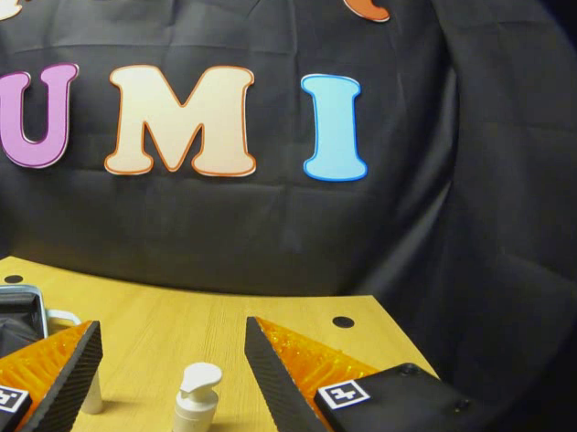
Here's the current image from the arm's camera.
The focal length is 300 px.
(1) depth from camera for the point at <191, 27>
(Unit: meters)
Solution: The point at <191, 27> sits about 0.630 meters away.
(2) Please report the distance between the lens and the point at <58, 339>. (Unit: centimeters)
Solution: It's roughly 9.3 centimeters from the lens.
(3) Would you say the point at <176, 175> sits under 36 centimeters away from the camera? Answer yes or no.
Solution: no
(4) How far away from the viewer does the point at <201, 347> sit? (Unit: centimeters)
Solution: 51.1 centimeters.
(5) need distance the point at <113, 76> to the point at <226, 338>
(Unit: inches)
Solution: They're about 30.7 inches apart.
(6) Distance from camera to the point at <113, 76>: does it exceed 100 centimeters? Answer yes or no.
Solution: no
